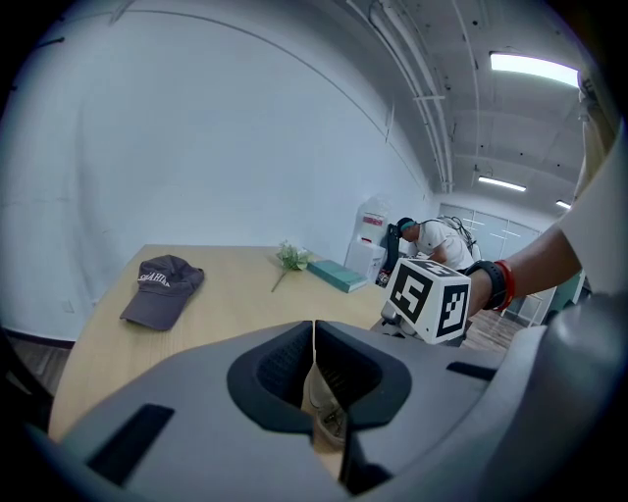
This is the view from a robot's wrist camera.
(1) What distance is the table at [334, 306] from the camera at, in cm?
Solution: 50.0 cm
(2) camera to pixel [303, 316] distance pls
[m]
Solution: 0.416 m
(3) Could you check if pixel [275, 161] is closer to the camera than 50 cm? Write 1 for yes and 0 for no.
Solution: 0
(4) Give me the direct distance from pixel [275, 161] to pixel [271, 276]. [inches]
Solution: 30.7 in
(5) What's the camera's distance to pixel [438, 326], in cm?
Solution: 10.6 cm
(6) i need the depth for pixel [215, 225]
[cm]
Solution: 79.0 cm
